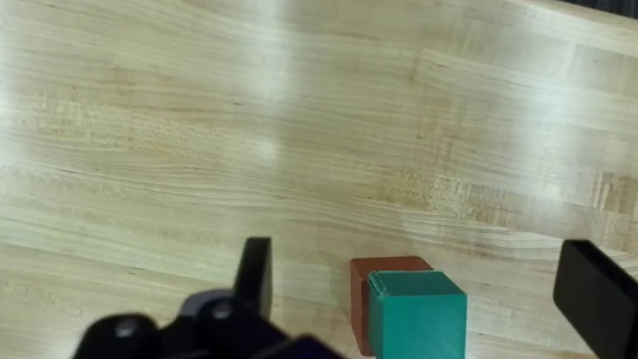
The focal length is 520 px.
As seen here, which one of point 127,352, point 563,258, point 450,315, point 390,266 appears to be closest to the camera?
point 127,352

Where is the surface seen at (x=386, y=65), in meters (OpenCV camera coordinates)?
(0.045, -0.076, 0.351)

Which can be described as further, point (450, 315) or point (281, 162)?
point (281, 162)

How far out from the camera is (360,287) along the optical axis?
1.047ft

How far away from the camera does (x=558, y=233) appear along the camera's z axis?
0.37 meters

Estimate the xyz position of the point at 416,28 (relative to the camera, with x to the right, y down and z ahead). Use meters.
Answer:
(0.064, -0.100, 0.350)

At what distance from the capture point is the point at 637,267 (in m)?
0.37

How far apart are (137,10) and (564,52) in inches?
11.14

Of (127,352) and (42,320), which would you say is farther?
(42,320)

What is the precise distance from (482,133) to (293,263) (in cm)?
15.7

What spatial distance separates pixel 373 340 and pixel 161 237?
15.9cm

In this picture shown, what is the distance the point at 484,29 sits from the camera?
0.35m

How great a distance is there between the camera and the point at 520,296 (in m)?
0.37

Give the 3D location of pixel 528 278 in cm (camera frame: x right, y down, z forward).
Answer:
(14.9, 7.1, 36.9)

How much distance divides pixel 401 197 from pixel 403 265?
47 mm

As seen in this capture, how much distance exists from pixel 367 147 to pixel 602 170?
16.5cm

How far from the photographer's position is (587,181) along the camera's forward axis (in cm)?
36.5

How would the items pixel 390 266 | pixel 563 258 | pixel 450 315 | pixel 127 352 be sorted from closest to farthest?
1. pixel 127 352
2. pixel 563 258
3. pixel 450 315
4. pixel 390 266

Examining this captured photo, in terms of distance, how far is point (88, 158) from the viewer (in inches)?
13.76

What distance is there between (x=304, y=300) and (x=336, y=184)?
0.09 m

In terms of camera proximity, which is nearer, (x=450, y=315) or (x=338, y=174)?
(x=450, y=315)

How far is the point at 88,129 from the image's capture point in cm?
34.8

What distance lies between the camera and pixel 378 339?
286 mm
